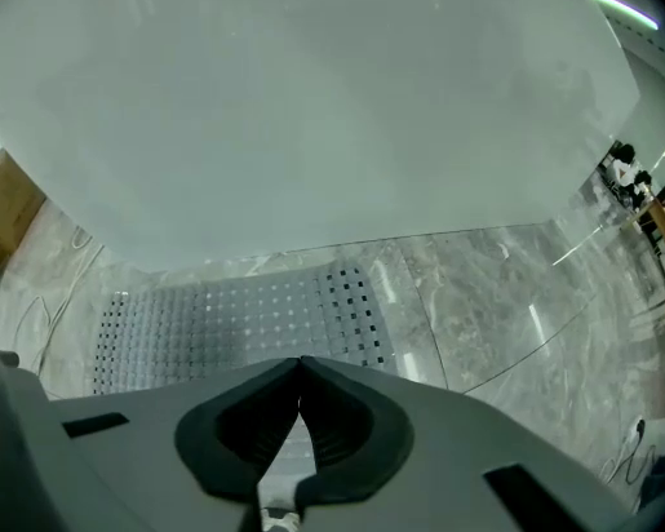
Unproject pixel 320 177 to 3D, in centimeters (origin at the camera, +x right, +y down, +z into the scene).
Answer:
(-1.5, -13.1, 27.1)

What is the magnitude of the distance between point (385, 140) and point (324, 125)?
88mm

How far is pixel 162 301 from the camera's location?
322 millimetres

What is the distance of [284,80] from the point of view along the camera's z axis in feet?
0.508

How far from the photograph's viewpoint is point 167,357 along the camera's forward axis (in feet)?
0.900

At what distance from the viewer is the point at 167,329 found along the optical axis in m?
0.298

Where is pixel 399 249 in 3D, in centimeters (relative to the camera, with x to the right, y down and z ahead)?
(14.9, -3.5, 42.7)

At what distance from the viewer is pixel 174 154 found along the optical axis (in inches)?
7.14

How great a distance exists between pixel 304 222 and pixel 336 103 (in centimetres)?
19.9

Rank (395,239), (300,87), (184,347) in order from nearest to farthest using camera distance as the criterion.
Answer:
1. (300,87)
2. (184,347)
3. (395,239)

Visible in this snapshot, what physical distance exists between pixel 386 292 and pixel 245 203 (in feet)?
0.992

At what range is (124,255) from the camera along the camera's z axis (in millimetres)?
291

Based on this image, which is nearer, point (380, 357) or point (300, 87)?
point (300, 87)

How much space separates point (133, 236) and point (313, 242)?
37.2 cm

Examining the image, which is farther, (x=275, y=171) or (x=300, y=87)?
(x=275, y=171)

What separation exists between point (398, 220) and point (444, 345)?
0.257 metres

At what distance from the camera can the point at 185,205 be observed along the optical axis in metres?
0.247

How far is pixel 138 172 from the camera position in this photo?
0.178 m

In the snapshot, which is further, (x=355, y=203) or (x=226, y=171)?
(x=355, y=203)

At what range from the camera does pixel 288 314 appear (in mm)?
343

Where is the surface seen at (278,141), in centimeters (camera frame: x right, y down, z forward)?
(-6.4, -15.7, 21.0)

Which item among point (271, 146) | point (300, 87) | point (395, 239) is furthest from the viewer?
point (395, 239)

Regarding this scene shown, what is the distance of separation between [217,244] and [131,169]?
20.4 cm
